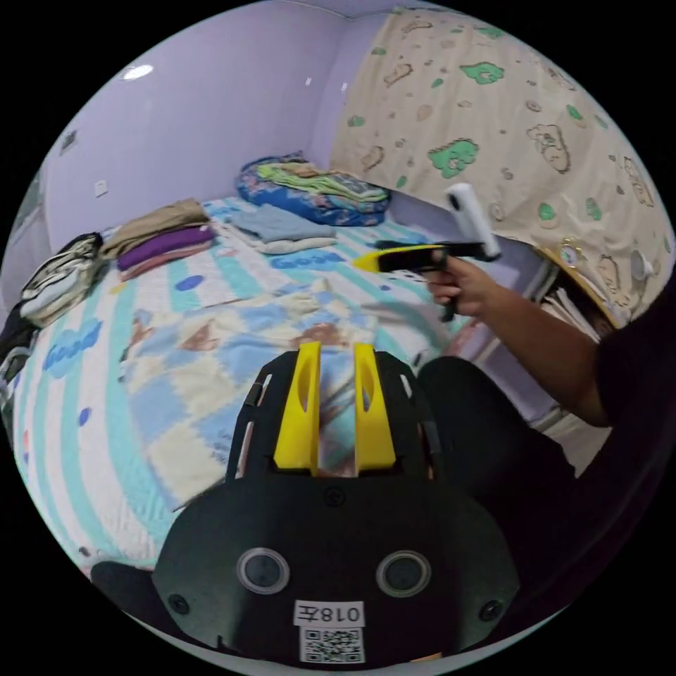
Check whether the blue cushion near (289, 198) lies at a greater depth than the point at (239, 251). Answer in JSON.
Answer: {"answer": true}
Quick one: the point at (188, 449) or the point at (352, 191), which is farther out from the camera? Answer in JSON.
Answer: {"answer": "point at (352, 191)"}
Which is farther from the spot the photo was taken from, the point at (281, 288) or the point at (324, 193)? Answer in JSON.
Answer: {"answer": "point at (324, 193)"}
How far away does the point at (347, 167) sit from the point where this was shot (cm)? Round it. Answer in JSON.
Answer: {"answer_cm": 132}
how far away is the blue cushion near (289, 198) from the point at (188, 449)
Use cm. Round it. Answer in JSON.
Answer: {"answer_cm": 142}
